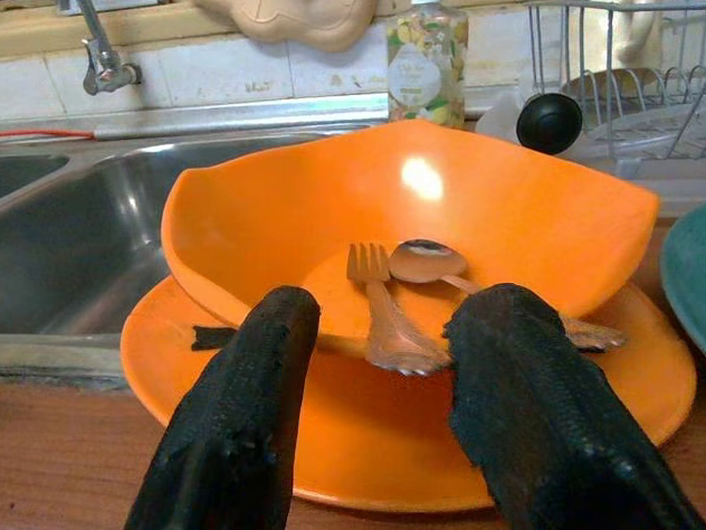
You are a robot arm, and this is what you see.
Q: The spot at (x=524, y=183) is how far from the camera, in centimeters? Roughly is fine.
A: 23 centimeters
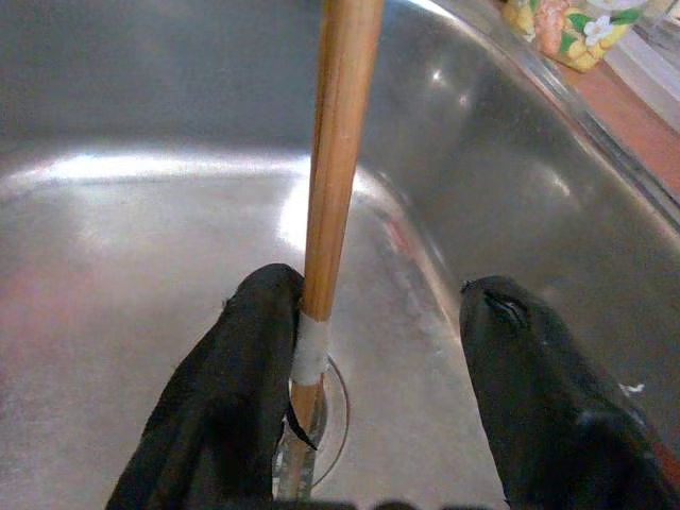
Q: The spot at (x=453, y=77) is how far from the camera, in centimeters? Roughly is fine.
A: 27 centimeters
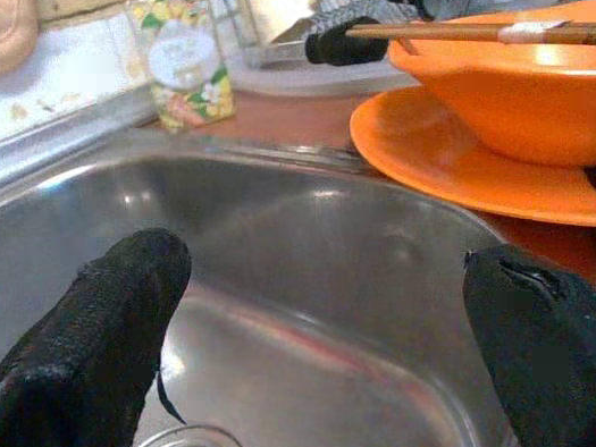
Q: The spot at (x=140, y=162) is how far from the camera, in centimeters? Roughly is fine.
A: 38 centimeters
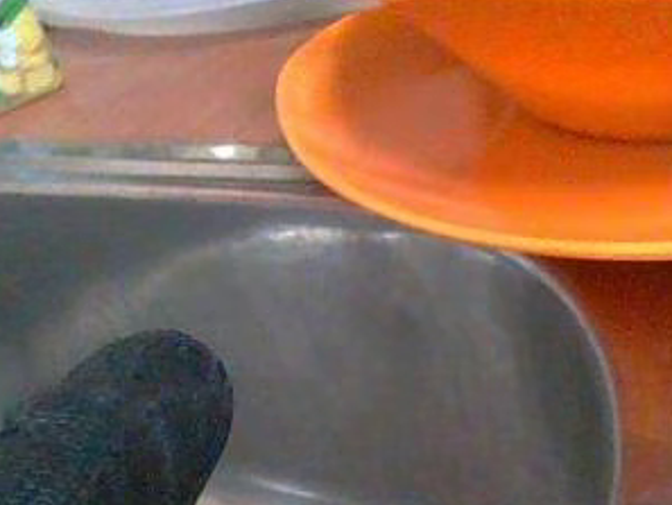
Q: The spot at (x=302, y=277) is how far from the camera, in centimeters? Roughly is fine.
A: 29 centimeters
